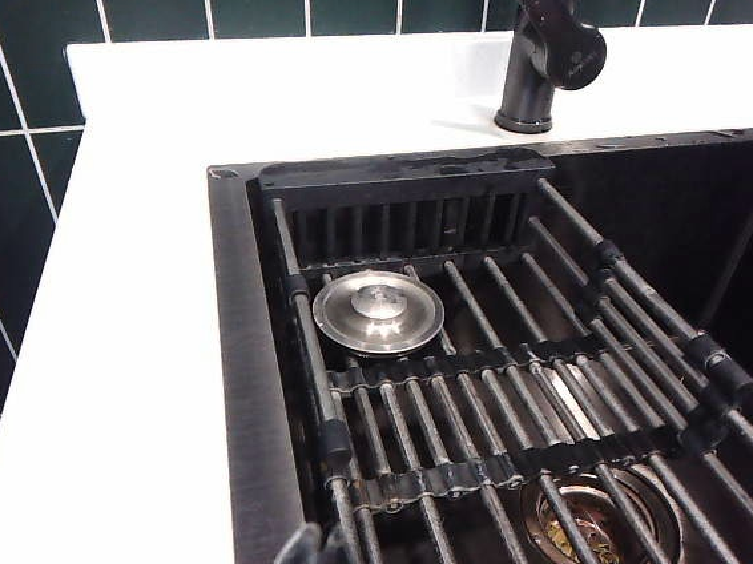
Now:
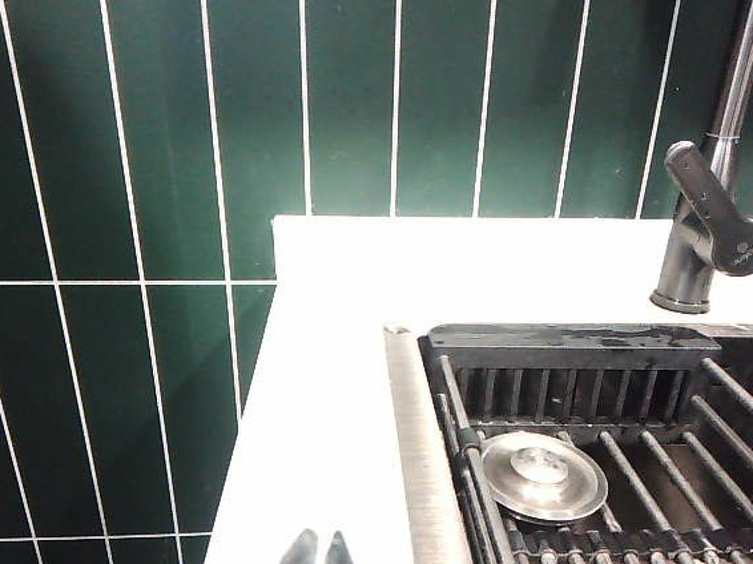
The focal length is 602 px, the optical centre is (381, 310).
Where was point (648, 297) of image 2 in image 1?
[492, 118]
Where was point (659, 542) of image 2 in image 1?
[489, 359]
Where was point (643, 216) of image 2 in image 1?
[488, 27]
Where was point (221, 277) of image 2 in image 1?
[16, 125]
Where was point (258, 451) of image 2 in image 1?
[56, 324]
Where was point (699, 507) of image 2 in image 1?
[528, 323]
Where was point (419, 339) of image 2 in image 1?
[248, 183]
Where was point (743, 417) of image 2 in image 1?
[571, 233]
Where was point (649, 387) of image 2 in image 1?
[489, 213]
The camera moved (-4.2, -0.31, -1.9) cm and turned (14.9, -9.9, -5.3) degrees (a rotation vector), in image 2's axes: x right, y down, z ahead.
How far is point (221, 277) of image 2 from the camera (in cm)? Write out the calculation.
In image 1: (16, 125)
Lens distortion: small
Without the rotation = (16, 125) rotated by (-14.9, 9.9, 5.3) degrees = (168, 271)
Disparity in x = 168 - 221 = -53 px
Pixels from centre = 168 - 381 = -213 px
Depth = (focal length * move right - pixels from centre * move ahead) / disparity = (602 * (-4.2) - (-213) * (-1.9)) / (-53) = (-2528.4 - 404.7) / (-53) = -2933.1 / (-53) = 55.3 cm
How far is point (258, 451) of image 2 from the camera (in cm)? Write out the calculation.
In image 1: (56, 324)
Lens distortion: small
Without the rotation = (56, 324) rotated by (-14.9, 9.9, 5.3) degrees = (165, 453)
Disparity in x = 165 - 258 = -93 px
Pixels from centre = 165 - 381 = -216 px
Depth = (focal length * move right - pixels from centre * move ahead) / disparity = (602 * (-4.2) - (-216) * (-1.9)) / (-93) = (-2528.4 - 410.4) / (-93) = -2938.8 / (-93) = 31.6 cm
